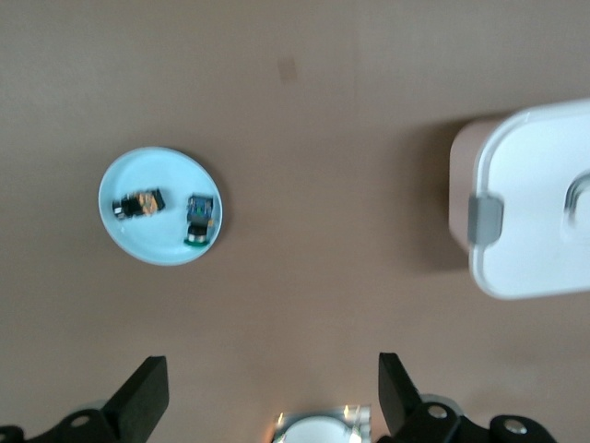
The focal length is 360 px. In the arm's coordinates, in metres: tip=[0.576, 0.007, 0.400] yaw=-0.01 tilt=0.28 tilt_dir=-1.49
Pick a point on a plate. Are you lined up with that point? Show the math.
Plate: at (152, 170)
Spot straight below the gripper: (283, 170)
Error right in the image ≈ -0.196 m
Error up in the image ≈ 0.007 m
Image right, in the arm's axes = (cos(yaw), sin(yaw)) = (cos(-0.01), sin(-0.01)) = (1.000, -0.010)
Image up, in the arm's axes = (-sin(yaw), cos(yaw)) = (0.010, 1.000)
Move = error right × image right + error up × image up = -0.196 × (1.000, -0.010) + 0.007 × (0.010, 1.000) = (-0.196, 0.009) m
New position = tip + move = (0.576, 0.007) + (-0.196, 0.009) = (0.380, 0.016) m
Distance to move = √((-0.196)² + 0.009²) = 0.196 m
Lined up (within 0.02 m)? 0.196 ≥ 0.02, so no
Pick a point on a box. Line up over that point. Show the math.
Box: at (535, 197)
Spot straight below the gripper: (283, 170)
Error right in the image ≈ 0.293 m
Error up in the image ≈ -0.005 m
Image right, in the arm's axes = (cos(yaw), sin(yaw)) = (cos(-0.01), sin(-0.01)) = (1.000, -0.010)
Image up, in the arm's axes = (-sin(yaw), cos(yaw)) = (0.010, 1.000)
Move = error right × image right + error up × image up = 0.293 × (1.000, -0.010) + (-0.005) × (0.010, 1.000) = (0.293, -0.008) m
New position = tip + move = (0.576, 0.007) + (0.293, -0.008) = (0.869, -0.001) m
Distance to move = √(0.293² + (-0.008)²) = 0.293 m
Lined up already (within 0.02 m)? 0.293 ≥ 0.02, so no
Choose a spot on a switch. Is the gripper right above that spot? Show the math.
Switch: at (141, 204)
Spot straight below the gripper: (283, 170)
Error right in the image ≈ -0.212 m
Error up in the image ≈ -0.039 m
Image right, in the arm's axes = (cos(yaw), sin(yaw)) = (cos(-0.01), sin(-0.01)) = (1.000, -0.010)
Image up, in the arm's axes = (-sin(yaw), cos(yaw)) = (0.010, 1.000)
Move = error right × image right + error up × image up = -0.212 × (1.000, -0.010) + (-0.039) × (0.010, 1.000) = (-0.212, -0.037) m
New position = tip + move = (0.576, 0.007) + (-0.212, -0.037) = (0.364, -0.030) m
Distance to move = √((-0.212)² + (-0.037)²) = 0.215 m
Lined up (within 0.02 m)? 0.215 ≥ 0.02, so no
